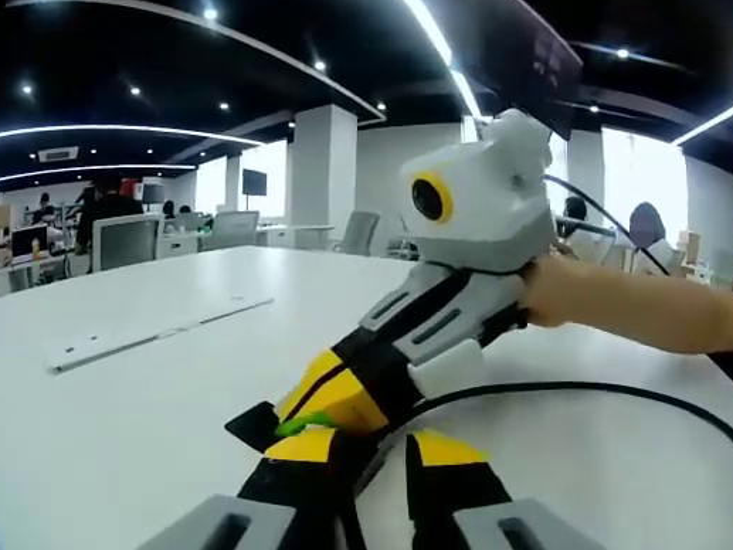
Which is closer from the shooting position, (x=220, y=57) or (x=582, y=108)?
(x=220, y=57)

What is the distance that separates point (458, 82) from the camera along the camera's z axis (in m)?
2.768

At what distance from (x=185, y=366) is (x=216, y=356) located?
2.9 cm

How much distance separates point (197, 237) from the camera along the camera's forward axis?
7.091 ft

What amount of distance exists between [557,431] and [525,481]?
0.048 metres

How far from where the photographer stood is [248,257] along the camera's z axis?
2.478ft

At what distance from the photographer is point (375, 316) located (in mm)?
170

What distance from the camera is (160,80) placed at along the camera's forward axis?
242.9cm

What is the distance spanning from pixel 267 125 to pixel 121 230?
13.581 ft

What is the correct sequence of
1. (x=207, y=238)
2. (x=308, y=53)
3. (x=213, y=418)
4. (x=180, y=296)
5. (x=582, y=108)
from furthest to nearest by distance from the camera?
(x=582, y=108)
(x=308, y=53)
(x=207, y=238)
(x=180, y=296)
(x=213, y=418)

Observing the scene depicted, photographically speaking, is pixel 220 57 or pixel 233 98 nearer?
pixel 220 57

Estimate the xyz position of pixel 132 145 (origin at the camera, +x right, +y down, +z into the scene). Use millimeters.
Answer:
(-4469, -2551, 4042)

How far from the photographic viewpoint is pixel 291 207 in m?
4.294

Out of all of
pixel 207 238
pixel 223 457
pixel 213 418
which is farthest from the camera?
pixel 207 238

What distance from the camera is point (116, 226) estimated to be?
1080 millimetres

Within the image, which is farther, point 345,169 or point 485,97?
point 345,169

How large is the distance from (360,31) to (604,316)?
3.237 m

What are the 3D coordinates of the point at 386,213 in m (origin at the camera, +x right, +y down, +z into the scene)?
(0.318, -0.986, 4.728)

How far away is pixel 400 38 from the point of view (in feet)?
7.725

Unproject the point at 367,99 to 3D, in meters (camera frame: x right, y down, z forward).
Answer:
(0.021, -2.525, 3.800)

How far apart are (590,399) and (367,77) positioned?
402.6cm

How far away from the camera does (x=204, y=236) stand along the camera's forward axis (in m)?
2.250

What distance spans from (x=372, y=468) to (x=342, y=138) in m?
4.468
